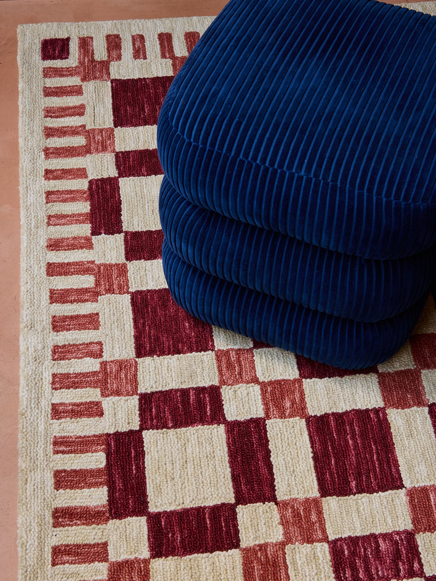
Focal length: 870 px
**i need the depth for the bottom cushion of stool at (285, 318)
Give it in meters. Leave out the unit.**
1.49

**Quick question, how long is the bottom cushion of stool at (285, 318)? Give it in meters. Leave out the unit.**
0.41

